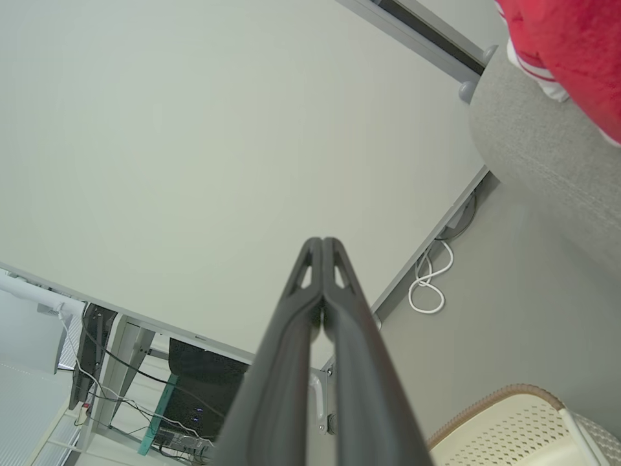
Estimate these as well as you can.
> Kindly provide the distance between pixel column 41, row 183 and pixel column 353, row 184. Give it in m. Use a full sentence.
Measured in 3D, the distance from pixel column 41, row 183 to pixel column 353, row 184 is 0.747 m.
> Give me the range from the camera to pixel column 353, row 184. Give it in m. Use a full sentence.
The range from the camera to pixel column 353, row 184 is 0.760 m.
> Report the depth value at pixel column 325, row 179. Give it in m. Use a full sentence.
From the lens, pixel column 325, row 179 is about 0.755 m away.
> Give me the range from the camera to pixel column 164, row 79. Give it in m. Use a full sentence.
Seen from the camera, pixel column 164, row 79 lies at a depth of 0.648 m.
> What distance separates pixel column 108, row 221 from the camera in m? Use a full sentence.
The estimated depth of pixel column 108, row 221 from the camera is 0.814 m.
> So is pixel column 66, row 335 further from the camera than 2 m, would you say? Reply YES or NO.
NO
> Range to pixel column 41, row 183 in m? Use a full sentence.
Seen from the camera, pixel column 41, row 183 lies at a depth of 0.762 m.
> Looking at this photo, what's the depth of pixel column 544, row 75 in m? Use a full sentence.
In camera coordinates, pixel column 544, row 75 has a depth of 0.216 m.
